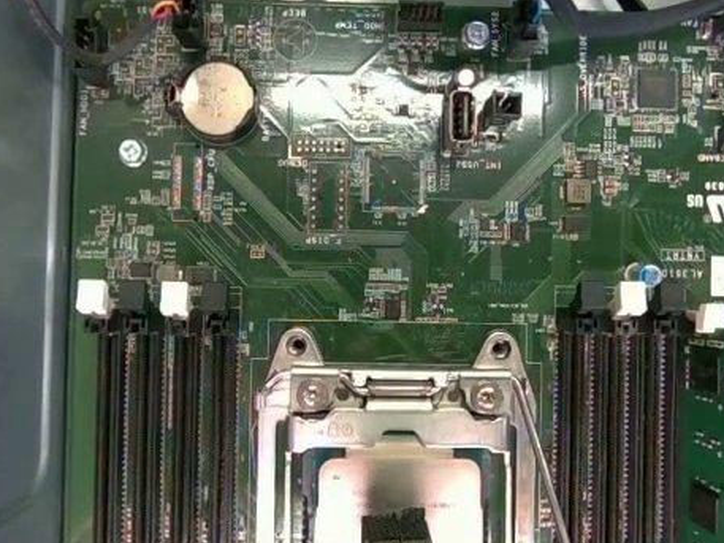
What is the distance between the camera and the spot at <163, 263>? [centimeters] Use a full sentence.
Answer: The camera sees the spot at <163, 263> at a depth of 17.2 cm.
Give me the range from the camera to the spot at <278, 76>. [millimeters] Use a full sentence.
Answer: The distance from the camera to the spot at <278, 76> is 175 mm.
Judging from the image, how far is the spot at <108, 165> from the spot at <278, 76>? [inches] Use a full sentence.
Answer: The spot at <108, 165> and the spot at <278, 76> are 2.1 in apart.
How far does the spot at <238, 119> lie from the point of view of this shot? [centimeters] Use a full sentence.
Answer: The depth of the spot at <238, 119> is 16.9 cm.
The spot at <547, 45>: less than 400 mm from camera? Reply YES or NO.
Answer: YES
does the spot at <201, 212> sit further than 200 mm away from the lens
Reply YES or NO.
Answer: NO
